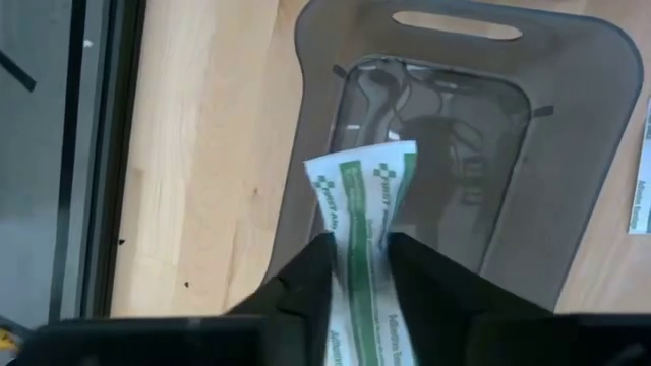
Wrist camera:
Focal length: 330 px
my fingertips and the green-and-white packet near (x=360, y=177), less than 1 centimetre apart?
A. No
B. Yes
A. No
